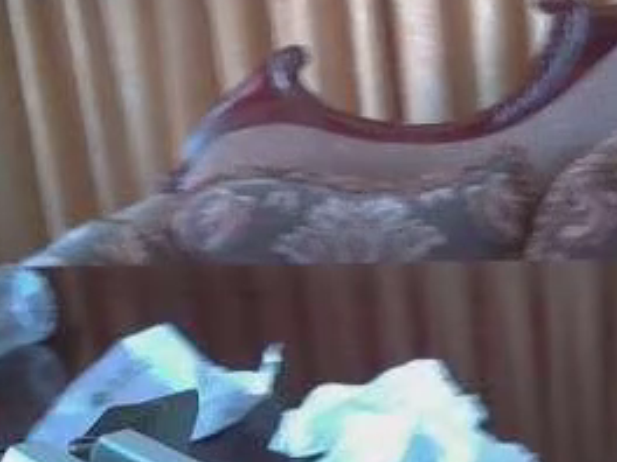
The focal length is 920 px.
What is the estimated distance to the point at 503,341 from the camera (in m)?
0.555

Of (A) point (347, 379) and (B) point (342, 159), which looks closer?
(A) point (347, 379)

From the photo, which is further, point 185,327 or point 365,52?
point 365,52

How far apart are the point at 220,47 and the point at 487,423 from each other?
2.267 metres

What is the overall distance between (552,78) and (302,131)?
0.536 m

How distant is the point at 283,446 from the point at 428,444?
85mm

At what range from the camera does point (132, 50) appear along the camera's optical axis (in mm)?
2704

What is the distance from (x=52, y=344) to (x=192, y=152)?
1.460m

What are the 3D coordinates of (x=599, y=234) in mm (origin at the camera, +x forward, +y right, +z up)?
(1512, 490, -6)

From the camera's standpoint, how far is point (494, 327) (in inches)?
22.66

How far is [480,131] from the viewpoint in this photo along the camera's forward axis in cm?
184.6

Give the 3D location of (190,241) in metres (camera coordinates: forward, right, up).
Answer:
(1.812, -0.228, -0.019)

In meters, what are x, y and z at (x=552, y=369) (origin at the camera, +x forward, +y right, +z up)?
(0.511, 0.138, -0.078)

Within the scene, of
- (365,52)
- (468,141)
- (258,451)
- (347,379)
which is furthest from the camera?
(365,52)

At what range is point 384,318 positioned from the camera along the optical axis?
24.24 inches

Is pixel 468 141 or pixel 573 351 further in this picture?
pixel 468 141

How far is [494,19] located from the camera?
231.8cm

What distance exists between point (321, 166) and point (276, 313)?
3.986ft

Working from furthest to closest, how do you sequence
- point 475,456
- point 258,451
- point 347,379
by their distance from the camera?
point 347,379, point 258,451, point 475,456

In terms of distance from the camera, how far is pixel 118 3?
267.0 cm

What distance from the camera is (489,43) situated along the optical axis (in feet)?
7.686

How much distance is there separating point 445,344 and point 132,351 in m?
0.196

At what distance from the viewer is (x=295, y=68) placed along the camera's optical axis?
6.530 feet
